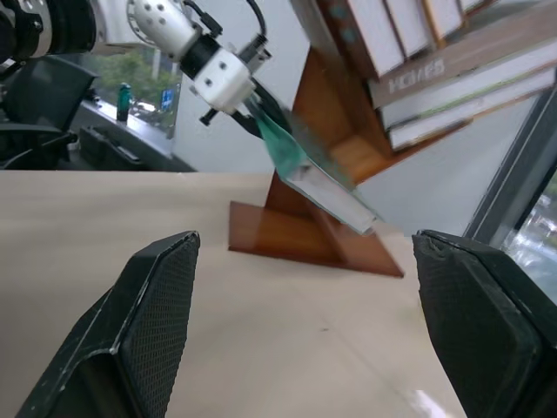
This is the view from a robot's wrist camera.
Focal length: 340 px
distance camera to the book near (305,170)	37 cm.
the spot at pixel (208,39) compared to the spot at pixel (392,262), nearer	The spot at pixel (208,39).
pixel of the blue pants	Not visible.
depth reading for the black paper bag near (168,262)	Black paper bag not visible.
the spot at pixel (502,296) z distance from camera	6 cm.
